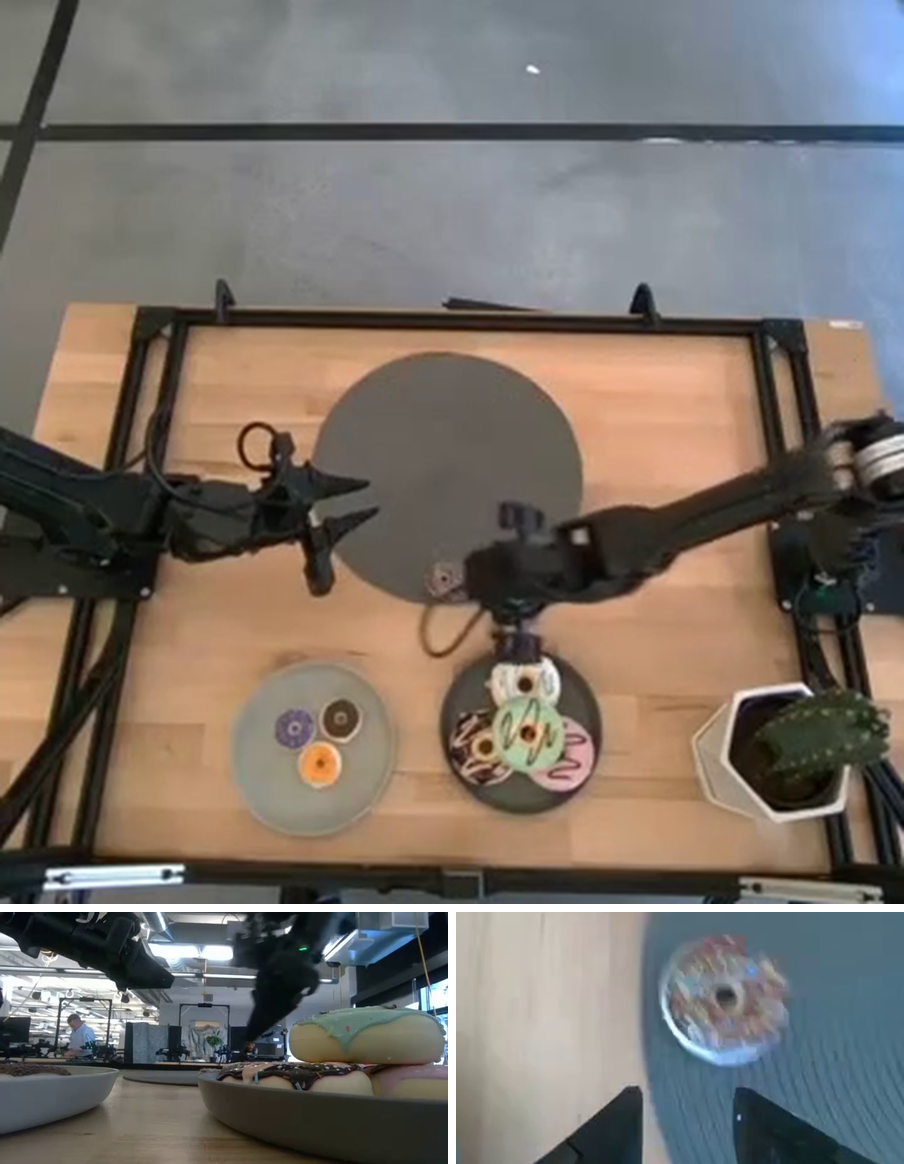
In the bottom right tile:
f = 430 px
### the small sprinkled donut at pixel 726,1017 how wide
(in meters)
about 0.050 m

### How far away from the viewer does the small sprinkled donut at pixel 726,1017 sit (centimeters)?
about 16.9 cm

